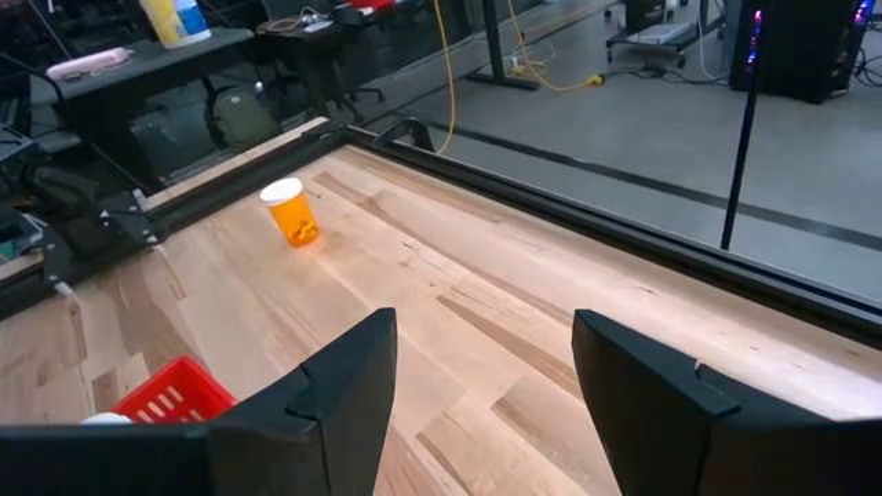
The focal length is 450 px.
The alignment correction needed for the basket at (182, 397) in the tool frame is eight inches to the left and six inches down.
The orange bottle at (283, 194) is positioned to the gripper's left.
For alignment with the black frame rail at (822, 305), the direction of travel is right.
